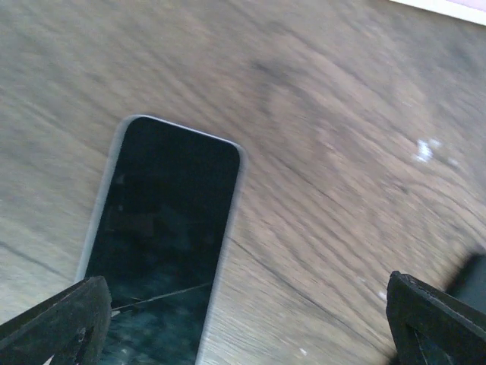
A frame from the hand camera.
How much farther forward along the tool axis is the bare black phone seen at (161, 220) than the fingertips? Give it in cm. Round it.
7 centimetres

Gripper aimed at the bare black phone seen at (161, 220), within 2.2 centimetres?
No

